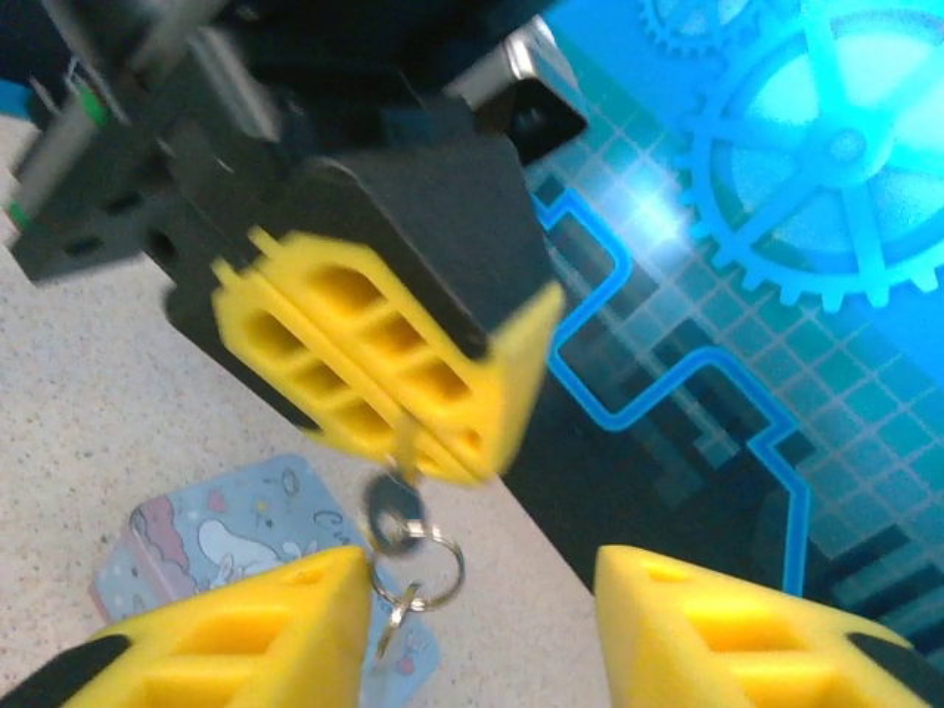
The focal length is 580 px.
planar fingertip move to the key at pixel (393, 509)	1.5 centimetres to the left, then 0.9 centimetres up
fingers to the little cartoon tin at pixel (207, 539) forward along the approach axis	17.6 centimetres
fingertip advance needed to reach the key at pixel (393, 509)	0.5 centimetres
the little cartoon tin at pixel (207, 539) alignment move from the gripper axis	15.2 centimetres to the left, then 16.1 centimetres down
